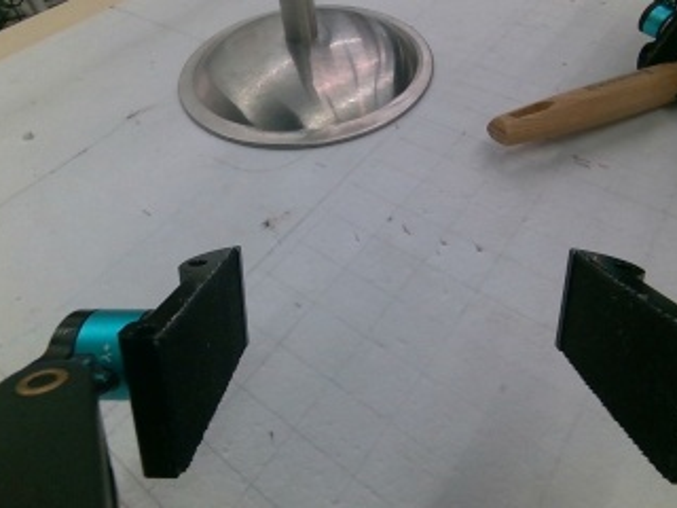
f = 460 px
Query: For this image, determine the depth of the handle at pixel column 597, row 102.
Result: around 0.208 m
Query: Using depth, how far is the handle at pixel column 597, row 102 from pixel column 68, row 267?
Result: around 0.246 m
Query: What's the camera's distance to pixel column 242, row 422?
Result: around 0.148 m
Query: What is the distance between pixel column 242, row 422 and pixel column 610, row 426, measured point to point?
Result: around 0.115 m
